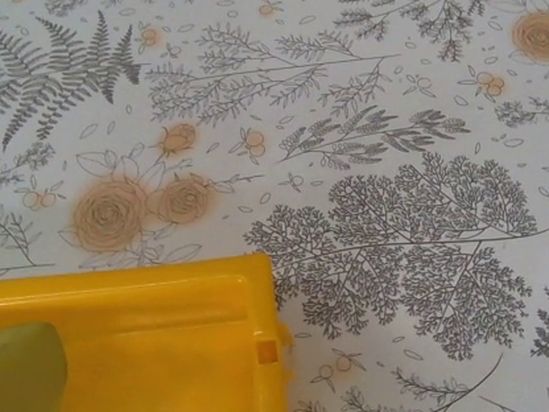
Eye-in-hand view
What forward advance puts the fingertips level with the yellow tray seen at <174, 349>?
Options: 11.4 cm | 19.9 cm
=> 11.4 cm
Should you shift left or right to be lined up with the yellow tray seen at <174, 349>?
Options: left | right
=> left
